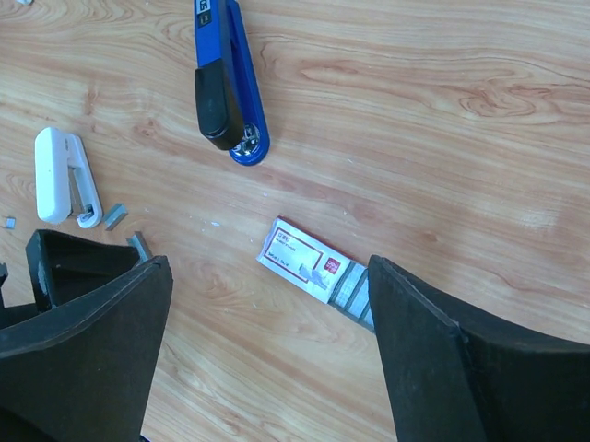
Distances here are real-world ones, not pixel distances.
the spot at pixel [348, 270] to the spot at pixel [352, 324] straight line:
42 mm
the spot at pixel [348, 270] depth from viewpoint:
295 mm
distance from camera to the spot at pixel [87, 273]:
240 mm
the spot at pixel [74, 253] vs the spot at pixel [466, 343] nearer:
the spot at pixel [466, 343]
